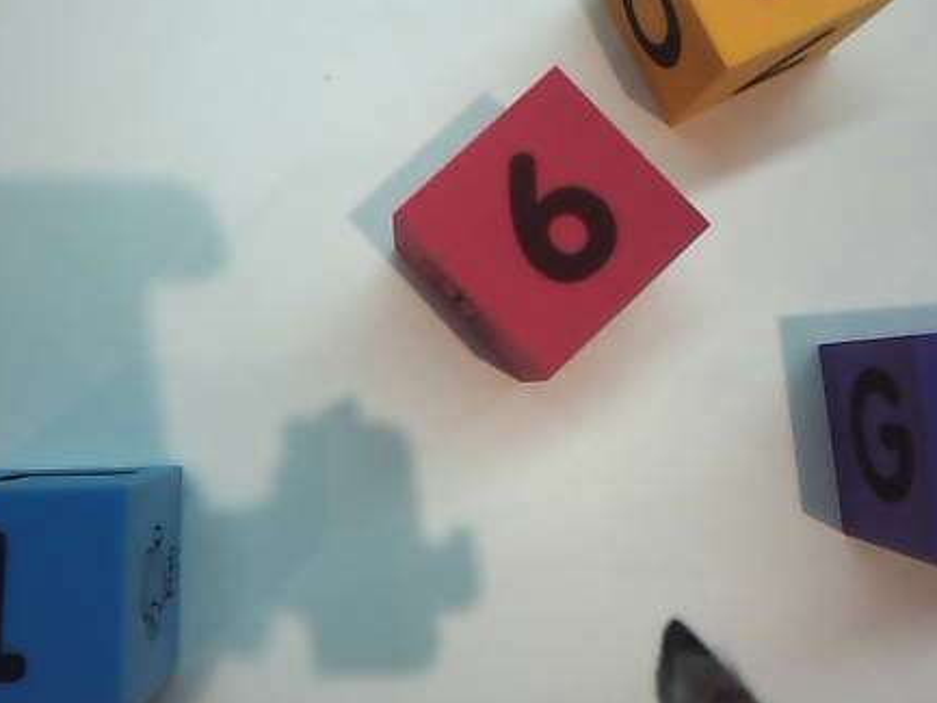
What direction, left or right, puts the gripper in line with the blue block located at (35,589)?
left
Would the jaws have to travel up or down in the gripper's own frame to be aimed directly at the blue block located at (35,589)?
down
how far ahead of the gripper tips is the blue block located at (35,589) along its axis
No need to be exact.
3in
